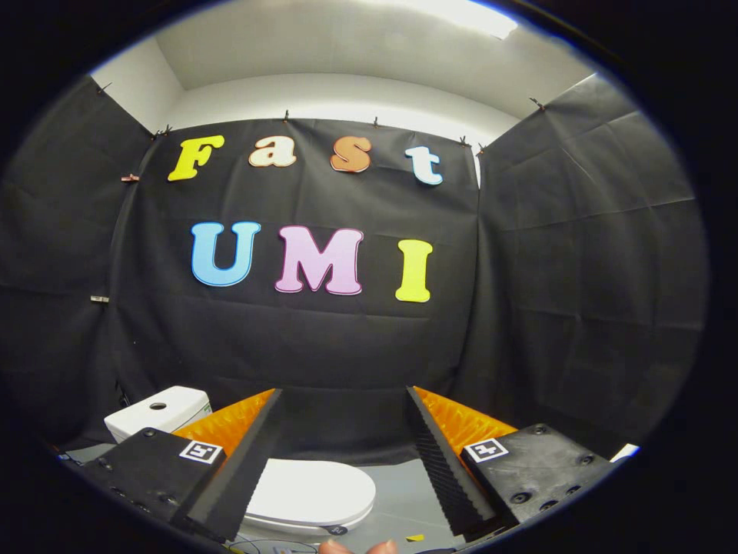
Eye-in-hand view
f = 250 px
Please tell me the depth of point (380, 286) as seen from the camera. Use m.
1.013
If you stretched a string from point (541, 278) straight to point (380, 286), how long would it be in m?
0.667
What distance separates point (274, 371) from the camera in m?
0.907
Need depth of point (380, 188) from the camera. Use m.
1.081
